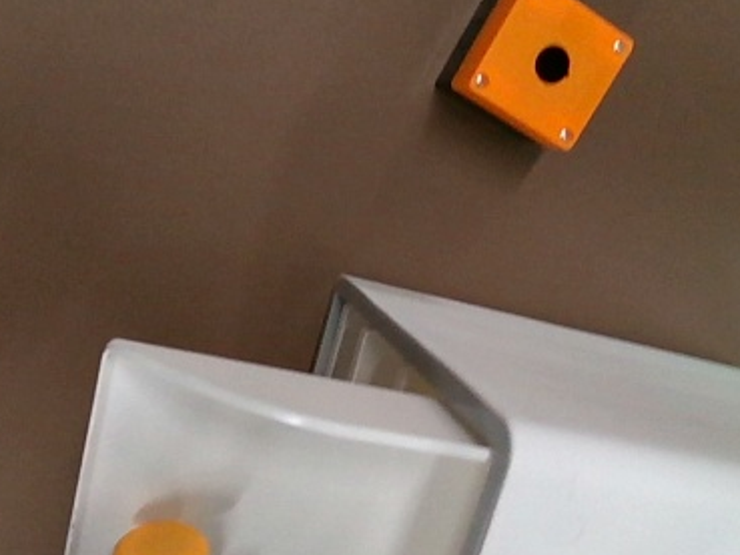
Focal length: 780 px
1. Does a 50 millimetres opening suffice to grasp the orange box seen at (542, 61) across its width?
no
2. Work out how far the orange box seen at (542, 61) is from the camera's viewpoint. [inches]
18.0 inches
